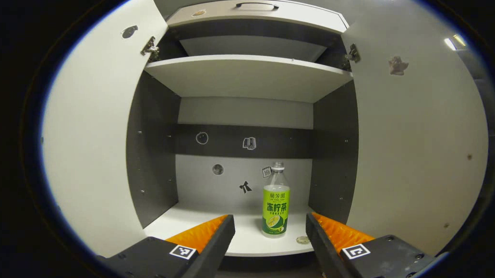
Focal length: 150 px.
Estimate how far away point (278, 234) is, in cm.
32.0
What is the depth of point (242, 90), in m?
0.448
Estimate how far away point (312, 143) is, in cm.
54.9
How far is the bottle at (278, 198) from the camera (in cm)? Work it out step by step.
Real size ≈ 6.0 cm
Endpoints: (262, 198), (289, 199)
Size in pixels = √((289 - 262)² + (199 - 198)²) = 27 px
Distance = focal length · real size / size in pixels = 150 · 6.0 / 27 = 33.3 cm
